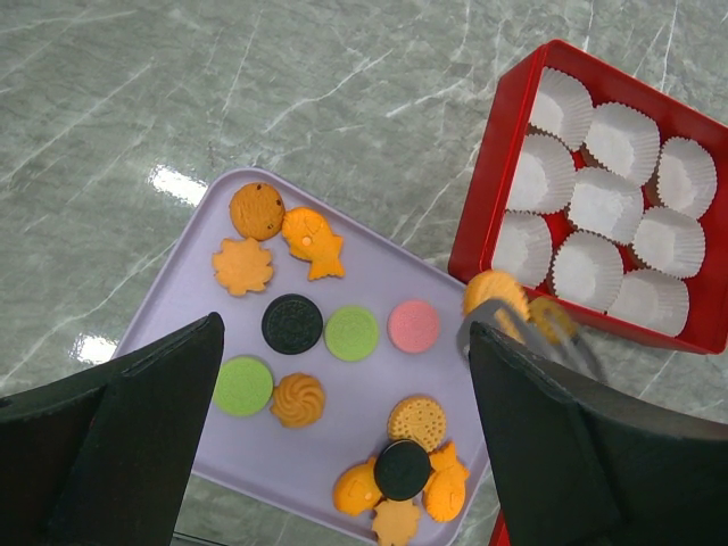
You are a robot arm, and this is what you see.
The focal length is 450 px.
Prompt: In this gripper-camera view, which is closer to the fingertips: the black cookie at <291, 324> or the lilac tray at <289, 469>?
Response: black cookie

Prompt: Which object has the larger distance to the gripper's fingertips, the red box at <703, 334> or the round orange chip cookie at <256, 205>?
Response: red box

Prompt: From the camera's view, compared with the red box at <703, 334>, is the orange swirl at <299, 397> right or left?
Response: left

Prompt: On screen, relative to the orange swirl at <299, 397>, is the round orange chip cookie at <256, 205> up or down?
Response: up

